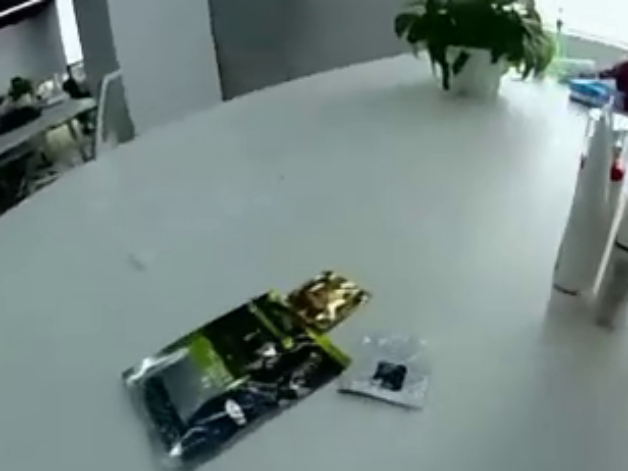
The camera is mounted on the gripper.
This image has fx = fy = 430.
- measured depth of the potted plant @ (474, 33): 88 centimeters
- camera depth of the spot at (105, 213): 64 centimeters
- front-most of the spot at (494, 286), the spot at (494, 217): The spot at (494, 286)
- the spot at (66, 400) distance from lens: 32 centimeters
